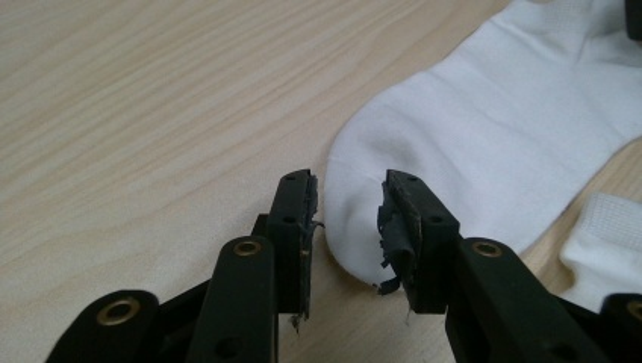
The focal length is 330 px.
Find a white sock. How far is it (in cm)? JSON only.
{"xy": [504, 124], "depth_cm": 14.1}
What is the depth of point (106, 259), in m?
0.109
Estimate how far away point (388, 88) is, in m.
0.149
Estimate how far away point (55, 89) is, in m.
0.141
